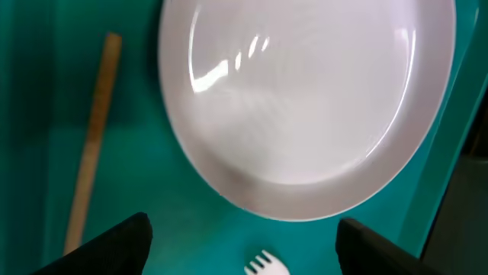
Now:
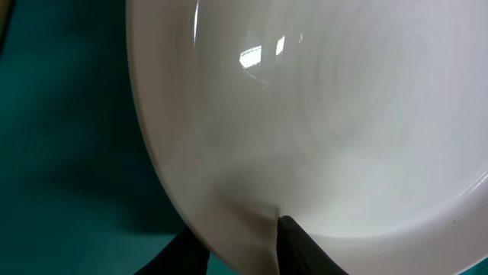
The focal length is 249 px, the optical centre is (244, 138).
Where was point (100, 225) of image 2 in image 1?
[170, 179]
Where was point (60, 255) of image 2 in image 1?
[149, 202]
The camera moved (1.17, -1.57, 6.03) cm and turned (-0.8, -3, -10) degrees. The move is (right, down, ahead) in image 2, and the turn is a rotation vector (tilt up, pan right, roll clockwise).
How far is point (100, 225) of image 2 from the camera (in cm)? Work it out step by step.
Same point in image 1: (170, 179)
Lens distortion: small
With the camera's turn undone = (170, 179) rotated by (0.8, 3, 10) degrees = (178, 163)
Shift in x = 178 - 100 = 78 px
Pixels from centre = 178 - 244 = -66 px
Depth = (focal length · move right - pixels from centre · move ahead) / shift = (249 · 1.17 - (-66) · 6.03) / 78 = (291.33 - (-397.98)) / 78 = 689.31 / 78 = 8.8 cm
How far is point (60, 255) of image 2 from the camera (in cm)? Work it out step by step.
Same point in image 1: (149, 202)
Lens distortion: small
With the camera's turn undone = (149, 202) rotated by (0.8, 3, 10) degrees = (155, 181)
Shift in x = 155 - 60 = 95 px
Pixels from centre = 155 - 244 = -89 px
Depth = (focal length · move right - pixels from centre · move ahead) / shift = (249 · 1.17 - (-89) · 6.03) / 95 = (291.33 - (-536.67)) / 95 = 828 / 95 = 8.7 cm
